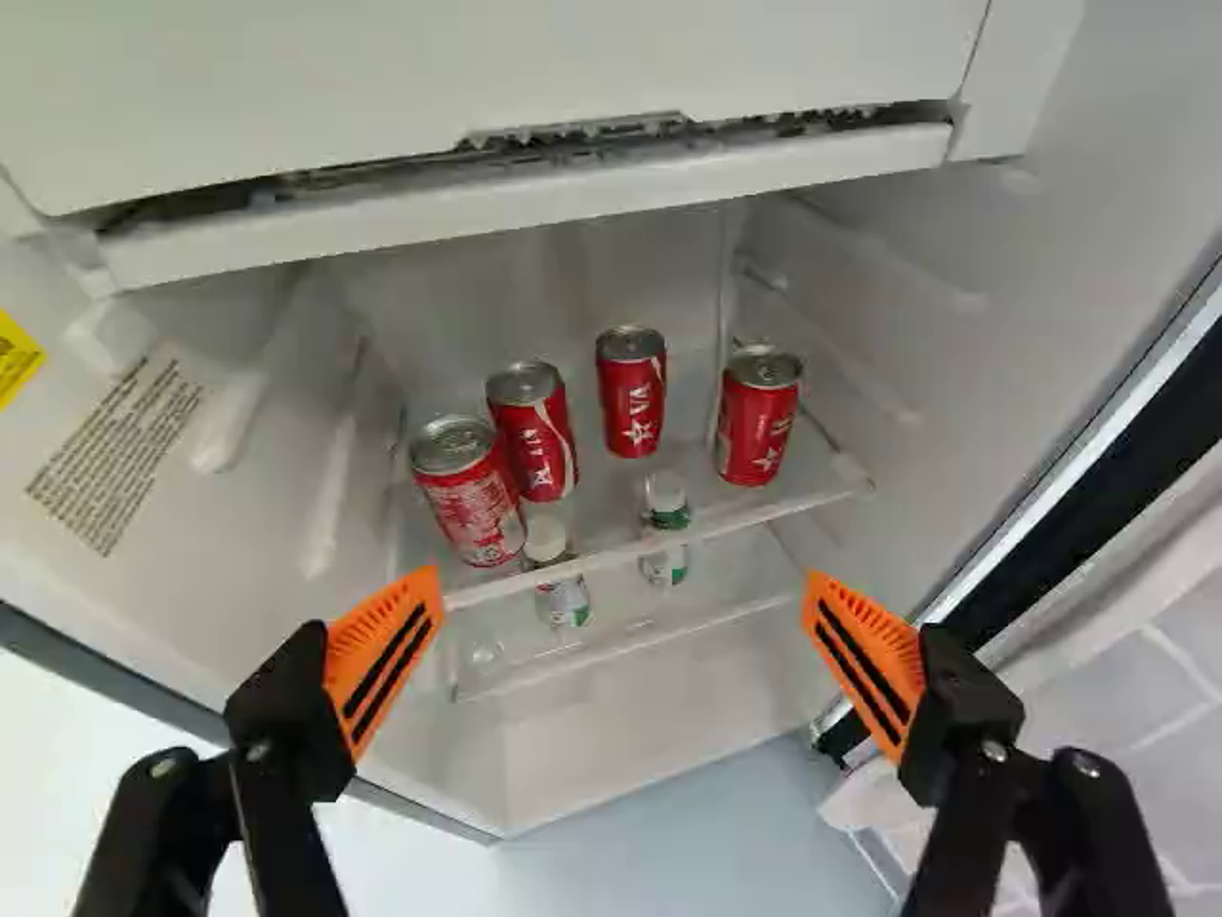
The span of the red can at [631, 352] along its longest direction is 0.109 m.
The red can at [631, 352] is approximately 0.052 m in width.
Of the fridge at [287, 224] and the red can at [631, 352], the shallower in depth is the fridge.
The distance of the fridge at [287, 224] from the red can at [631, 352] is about 0.232 m.
